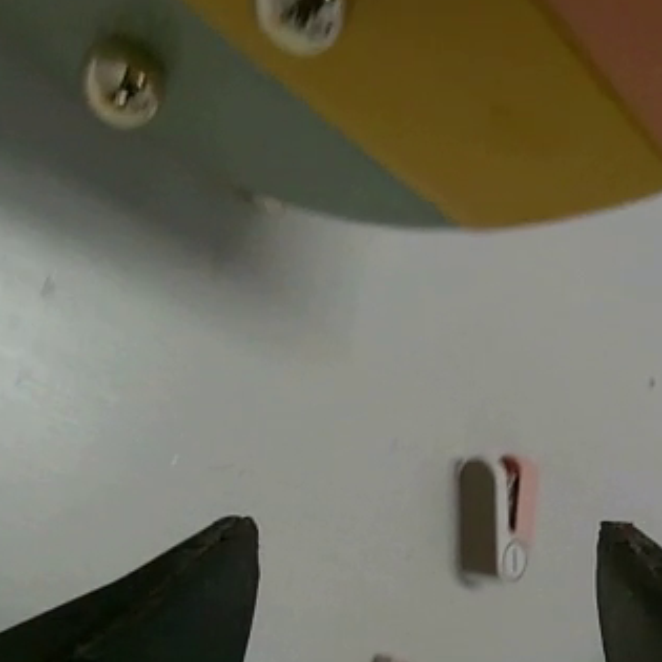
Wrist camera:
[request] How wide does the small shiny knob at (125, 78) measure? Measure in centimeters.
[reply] Close to 2.0 centimeters.
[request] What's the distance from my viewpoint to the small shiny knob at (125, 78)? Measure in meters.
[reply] Around 0.224 meters.
